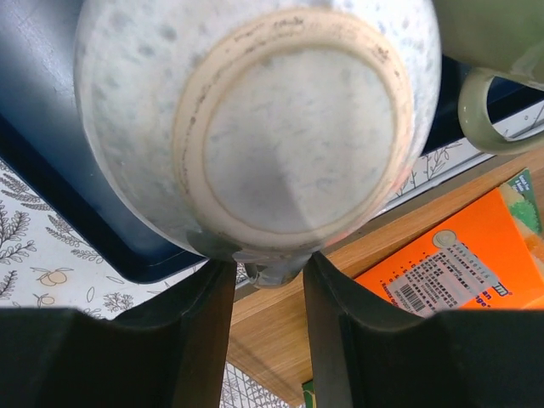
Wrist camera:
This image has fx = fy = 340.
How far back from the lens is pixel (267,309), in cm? 22.4 centimetres
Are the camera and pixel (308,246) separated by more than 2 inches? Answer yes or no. Yes
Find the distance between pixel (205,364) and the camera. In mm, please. 84 millimetres
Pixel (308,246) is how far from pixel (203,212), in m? 0.033 metres
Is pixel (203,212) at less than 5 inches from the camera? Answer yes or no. Yes
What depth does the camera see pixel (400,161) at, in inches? 3.4 inches
